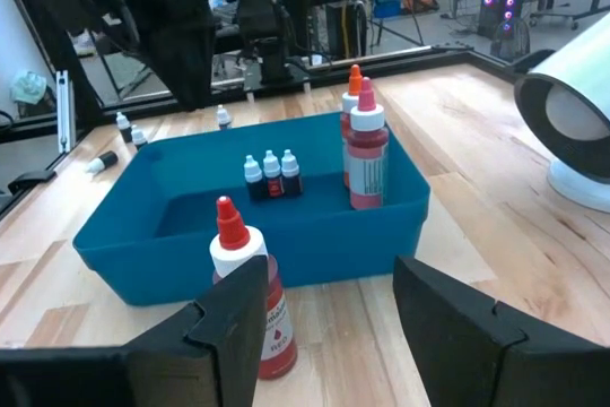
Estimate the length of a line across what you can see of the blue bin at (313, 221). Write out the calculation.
Real span ≈ 24.9 cm
Opposite edges: (78, 233), (425, 184)
Apparent span = √((425 - 78)² + (233 - 184)²) = 350 px
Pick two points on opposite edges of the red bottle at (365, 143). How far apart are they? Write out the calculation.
Real span ≈ 3.3 cm
Opposite edges: (347, 143), (386, 143)
Apparent span = 386 - 347 = 39 px
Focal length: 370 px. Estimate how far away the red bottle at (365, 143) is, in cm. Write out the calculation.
Distance from the camera = focal length × real span / apparent span = 370 × 3.3 / 39 = 31.3 cm
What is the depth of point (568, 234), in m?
0.29
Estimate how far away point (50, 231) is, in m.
0.41
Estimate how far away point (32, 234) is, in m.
0.41
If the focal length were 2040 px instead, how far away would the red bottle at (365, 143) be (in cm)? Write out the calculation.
Distance from the camera = focal length × real span / apparent span = 2040 × 3.3 / 39 = 172.6 cm
